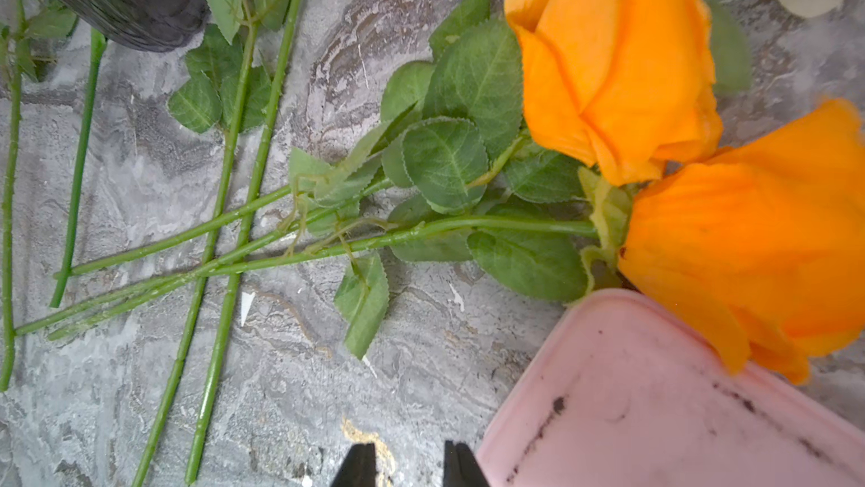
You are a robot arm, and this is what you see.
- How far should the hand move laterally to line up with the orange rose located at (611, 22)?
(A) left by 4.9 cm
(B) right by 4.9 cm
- B
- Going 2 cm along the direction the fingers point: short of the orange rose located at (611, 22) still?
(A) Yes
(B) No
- A
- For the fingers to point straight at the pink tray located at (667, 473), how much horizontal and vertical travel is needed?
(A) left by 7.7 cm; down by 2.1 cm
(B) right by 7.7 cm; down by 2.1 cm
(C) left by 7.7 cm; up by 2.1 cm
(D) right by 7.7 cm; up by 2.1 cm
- B
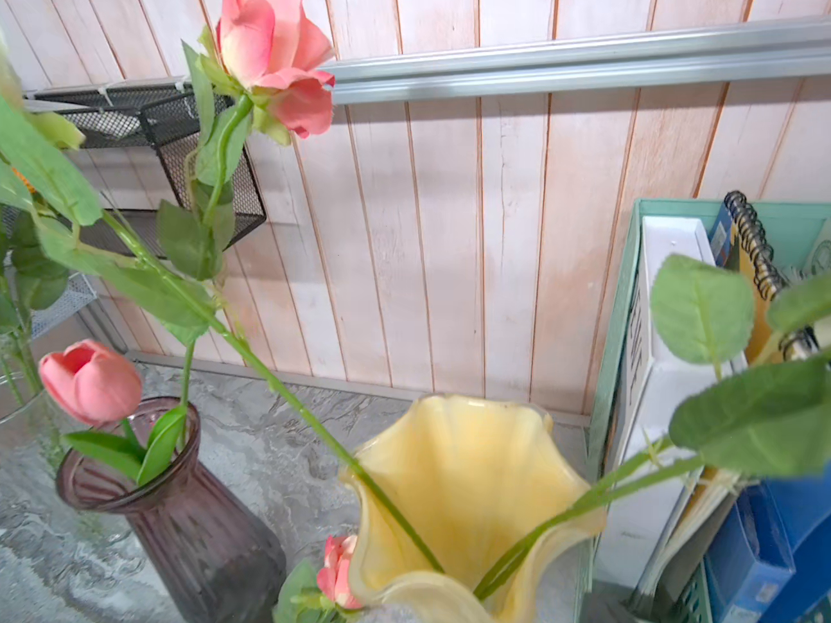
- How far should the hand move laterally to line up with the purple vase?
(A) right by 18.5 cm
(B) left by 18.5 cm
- B
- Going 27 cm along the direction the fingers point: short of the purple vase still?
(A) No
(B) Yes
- A
